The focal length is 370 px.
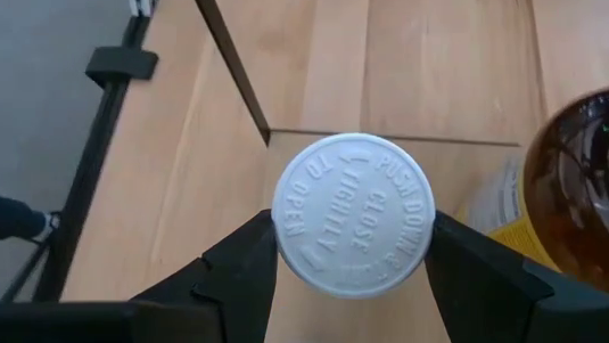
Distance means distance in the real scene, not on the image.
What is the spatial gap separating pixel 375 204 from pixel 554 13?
31.0 cm

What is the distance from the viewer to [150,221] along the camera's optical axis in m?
0.28

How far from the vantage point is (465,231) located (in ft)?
0.29

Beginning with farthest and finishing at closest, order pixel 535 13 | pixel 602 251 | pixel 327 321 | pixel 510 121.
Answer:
pixel 535 13 → pixel 510 121 → pixel 327 321 → pixel 602 251

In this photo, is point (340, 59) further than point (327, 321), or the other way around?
point (340, 59)

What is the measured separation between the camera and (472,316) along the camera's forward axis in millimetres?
78

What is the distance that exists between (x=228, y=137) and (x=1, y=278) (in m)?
1.19

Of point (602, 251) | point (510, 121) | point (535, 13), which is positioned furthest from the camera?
point (535, 13)

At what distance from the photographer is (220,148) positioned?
288mm

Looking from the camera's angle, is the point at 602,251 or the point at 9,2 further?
the point at 9,2

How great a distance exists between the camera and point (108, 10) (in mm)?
1472

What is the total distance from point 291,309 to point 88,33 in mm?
1593

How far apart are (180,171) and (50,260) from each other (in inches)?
4.25

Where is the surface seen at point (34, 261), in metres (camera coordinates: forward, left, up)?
(0.269, 0.189, -0.063)

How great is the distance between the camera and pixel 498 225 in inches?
5.32

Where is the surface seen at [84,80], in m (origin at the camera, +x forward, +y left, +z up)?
(1.364, 0.795, 0.331)

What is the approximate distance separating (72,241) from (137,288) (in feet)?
0.21

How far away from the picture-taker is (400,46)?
30.2 centimetres

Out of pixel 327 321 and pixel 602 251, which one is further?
pixel 327 321

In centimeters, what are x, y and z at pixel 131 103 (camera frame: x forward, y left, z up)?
(31.3, 14.3, 5.7)

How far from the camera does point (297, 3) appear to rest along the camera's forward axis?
1.078 ft

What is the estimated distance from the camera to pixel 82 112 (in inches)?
51.84

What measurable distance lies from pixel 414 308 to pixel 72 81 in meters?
1.53
